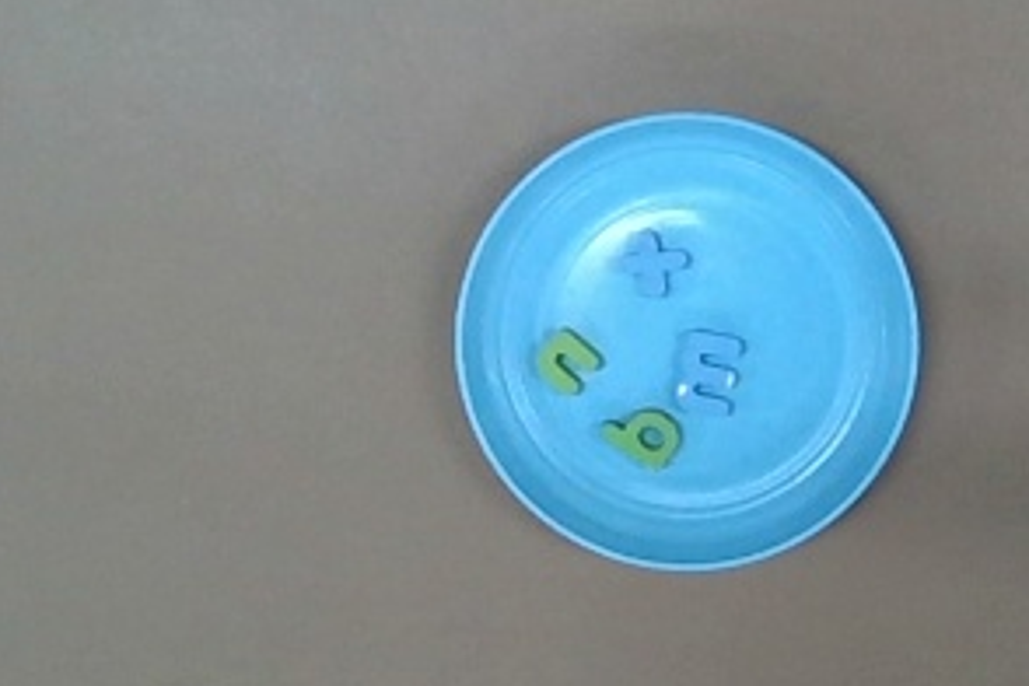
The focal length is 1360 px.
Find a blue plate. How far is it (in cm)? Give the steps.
Location: (687, 302)
Edges: (456, 341), (918, 341)
Apparent span = 918 - 456 = 462 px
True span ≈ 20.0 cm
Depth = focal length · true span / apparent span = 1360 · 20.0 / 462 = 58.9 cm
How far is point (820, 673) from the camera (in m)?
0.626
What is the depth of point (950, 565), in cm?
62.0
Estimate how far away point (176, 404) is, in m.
0.617
